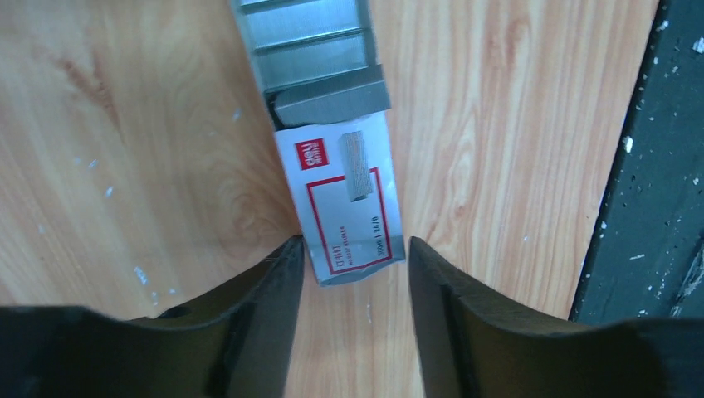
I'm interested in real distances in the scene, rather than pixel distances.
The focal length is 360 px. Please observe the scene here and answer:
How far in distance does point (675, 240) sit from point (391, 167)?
172mm

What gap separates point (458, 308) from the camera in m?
0.079

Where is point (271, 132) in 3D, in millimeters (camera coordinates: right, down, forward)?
(-31, -25, 129)

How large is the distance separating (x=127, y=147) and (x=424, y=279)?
0.358 feet

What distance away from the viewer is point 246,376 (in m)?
0.071

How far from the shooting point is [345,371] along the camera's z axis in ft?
0.633

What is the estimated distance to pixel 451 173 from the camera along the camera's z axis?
0.151 meters

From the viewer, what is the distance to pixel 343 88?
0.112 m

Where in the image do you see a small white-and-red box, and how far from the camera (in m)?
(348, 200), 0.133 m

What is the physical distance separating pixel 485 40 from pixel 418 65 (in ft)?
0.085

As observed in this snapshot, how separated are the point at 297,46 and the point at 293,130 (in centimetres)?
2.6

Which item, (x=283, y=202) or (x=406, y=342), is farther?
(x=406, y=342)

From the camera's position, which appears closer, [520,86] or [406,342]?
[520,86]

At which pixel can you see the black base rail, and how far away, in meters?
(647, 167), 0.166 meters

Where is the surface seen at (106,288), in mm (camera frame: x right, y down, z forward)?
(-103, 35, 145)

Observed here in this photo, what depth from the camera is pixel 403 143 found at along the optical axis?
0.461 ft

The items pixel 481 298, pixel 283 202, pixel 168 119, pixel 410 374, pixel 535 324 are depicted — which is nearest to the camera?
pixel 535 324

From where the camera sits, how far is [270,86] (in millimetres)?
115

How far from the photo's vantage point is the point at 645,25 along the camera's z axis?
0.450ft
